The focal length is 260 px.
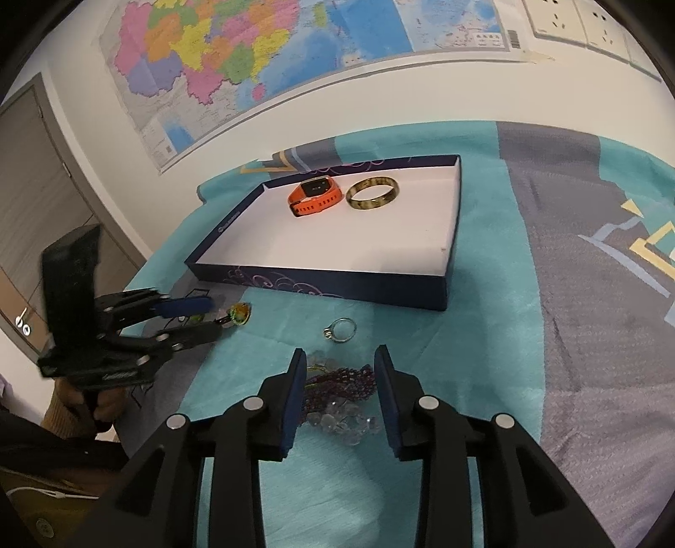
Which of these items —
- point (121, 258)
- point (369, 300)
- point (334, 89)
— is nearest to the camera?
point (369, 300)

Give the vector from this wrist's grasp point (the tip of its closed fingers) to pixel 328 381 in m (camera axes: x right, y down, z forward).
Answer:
(-0.008, 0.017, 0.017)

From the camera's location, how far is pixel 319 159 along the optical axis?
0.408 meters

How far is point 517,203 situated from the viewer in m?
0.195

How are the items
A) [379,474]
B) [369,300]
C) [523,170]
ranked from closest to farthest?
[379,474]
[369,300]
[523,170]

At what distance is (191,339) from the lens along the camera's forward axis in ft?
0.580

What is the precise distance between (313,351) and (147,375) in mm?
121

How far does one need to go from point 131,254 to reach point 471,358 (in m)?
1.603

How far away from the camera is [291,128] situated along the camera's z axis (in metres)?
0.398

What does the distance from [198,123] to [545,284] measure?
0.679 metres

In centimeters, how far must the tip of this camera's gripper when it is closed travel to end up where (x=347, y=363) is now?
3.1

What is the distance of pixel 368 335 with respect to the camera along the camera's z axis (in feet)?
0.549

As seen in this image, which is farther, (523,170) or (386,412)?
(523,170)

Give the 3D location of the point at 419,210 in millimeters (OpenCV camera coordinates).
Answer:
(78, -80, 236)

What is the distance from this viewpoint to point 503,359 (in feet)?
0.396

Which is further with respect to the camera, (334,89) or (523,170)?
(334,89)

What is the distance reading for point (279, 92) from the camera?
0.341 m

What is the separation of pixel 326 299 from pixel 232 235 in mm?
200

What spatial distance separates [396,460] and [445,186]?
0.259 m

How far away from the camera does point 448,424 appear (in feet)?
0.212

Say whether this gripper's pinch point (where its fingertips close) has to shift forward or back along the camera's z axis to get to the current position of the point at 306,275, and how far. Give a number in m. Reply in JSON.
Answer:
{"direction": "forward", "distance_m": 0.059}

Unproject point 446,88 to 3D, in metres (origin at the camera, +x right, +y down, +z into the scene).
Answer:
(0.148, -0.281, 0.252)

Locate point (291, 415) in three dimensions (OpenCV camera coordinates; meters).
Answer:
(-0.017, 0.043, 0.082)

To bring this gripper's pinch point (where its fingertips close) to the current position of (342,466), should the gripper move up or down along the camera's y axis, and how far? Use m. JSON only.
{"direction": "down", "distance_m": 0.057}

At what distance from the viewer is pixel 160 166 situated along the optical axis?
1.968ft

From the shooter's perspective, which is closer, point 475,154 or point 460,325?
point 460,325

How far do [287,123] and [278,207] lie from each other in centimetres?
18.9
